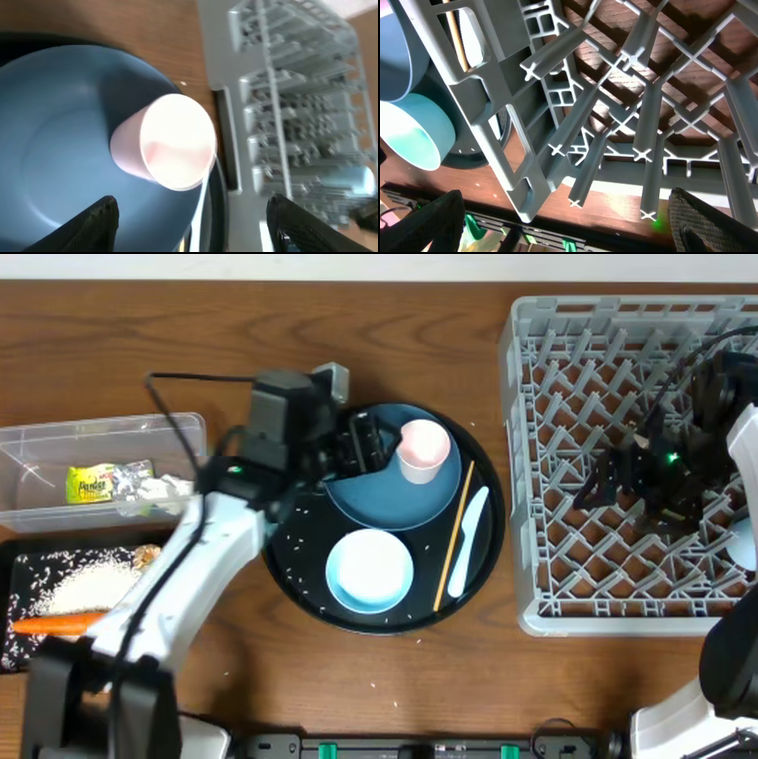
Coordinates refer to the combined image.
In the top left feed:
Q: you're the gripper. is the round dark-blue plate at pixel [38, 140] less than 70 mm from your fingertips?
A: nope
